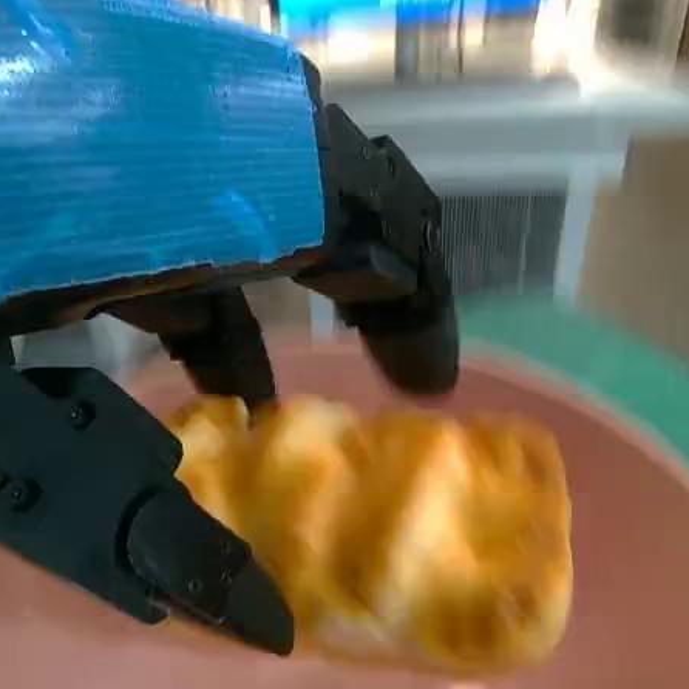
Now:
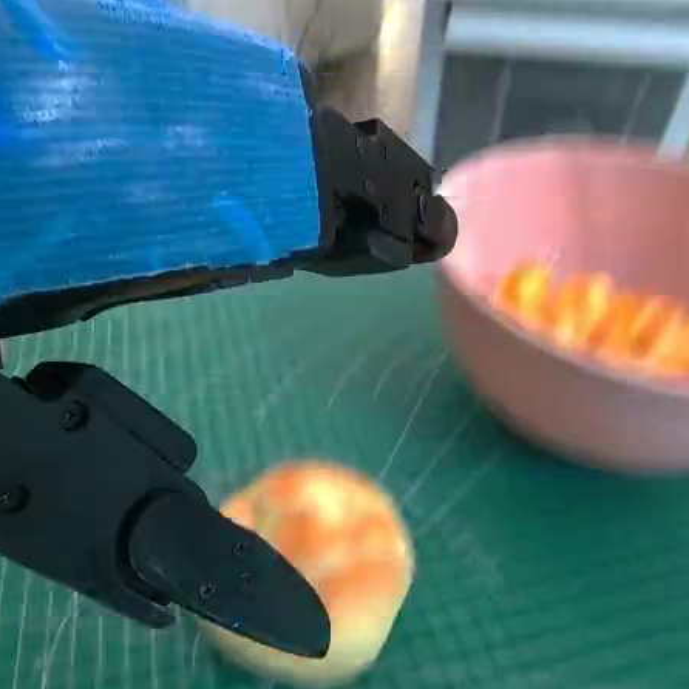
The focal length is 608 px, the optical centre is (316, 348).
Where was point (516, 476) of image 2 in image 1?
out of view
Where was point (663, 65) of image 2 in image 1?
[543, 195]
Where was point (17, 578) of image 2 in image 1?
out of view
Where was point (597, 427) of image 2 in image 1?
out of view
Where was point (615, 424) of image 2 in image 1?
out of view
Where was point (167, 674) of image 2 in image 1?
out of view
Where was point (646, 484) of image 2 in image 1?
out of view
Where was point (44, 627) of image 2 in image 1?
out of view
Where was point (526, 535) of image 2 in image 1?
out of view
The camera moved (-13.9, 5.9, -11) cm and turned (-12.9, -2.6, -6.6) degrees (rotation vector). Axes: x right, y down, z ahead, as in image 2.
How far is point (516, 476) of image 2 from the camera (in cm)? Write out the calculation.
Same point in image 1: out of view, so can't triangulate
Depth by eye ≈ 28.4 cm
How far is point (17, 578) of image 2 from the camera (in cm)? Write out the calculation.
Same point in image 1: out of view, so can't triangulate
Depth by eye ≈ 24.2 cm
